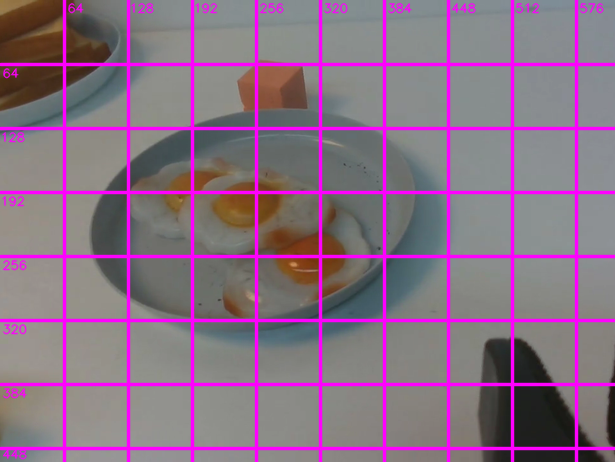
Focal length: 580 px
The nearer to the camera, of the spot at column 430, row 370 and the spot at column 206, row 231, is the spot at column 430, row 370.
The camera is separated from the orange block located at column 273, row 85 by 40.0 cm.
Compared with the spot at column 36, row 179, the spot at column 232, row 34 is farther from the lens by 14.0 cm.
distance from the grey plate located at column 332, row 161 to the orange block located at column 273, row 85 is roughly 6.9 cm
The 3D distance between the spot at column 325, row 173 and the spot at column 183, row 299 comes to 12.4 cm.
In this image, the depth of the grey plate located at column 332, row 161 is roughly 38.1 cm.
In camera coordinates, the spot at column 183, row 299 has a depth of 30.7 cm.
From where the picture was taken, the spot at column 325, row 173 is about 37.3 cm away.
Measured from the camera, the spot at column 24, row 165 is 42.9 cm away.
